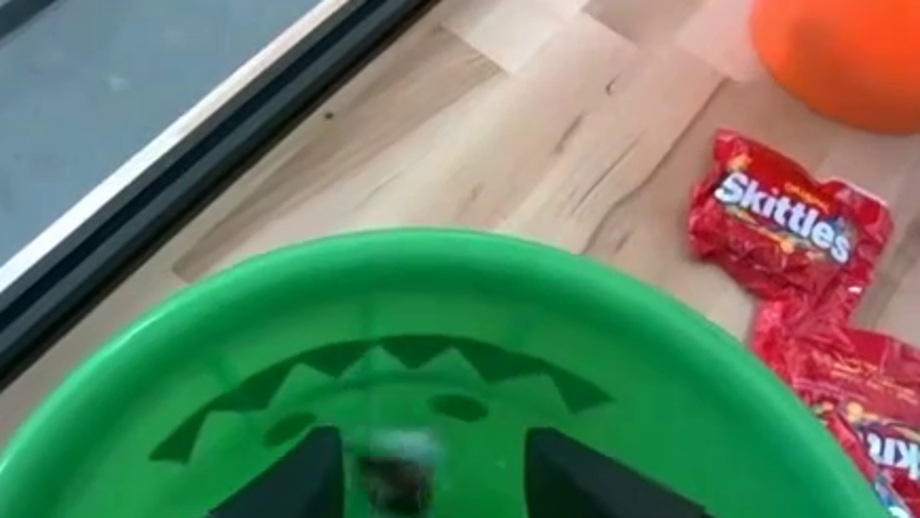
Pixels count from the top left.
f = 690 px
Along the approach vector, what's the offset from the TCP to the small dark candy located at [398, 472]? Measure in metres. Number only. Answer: 0.083
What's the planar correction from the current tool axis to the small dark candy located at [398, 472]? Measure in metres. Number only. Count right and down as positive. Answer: [-0.003, 0.054]
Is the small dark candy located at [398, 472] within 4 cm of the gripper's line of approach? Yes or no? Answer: No.
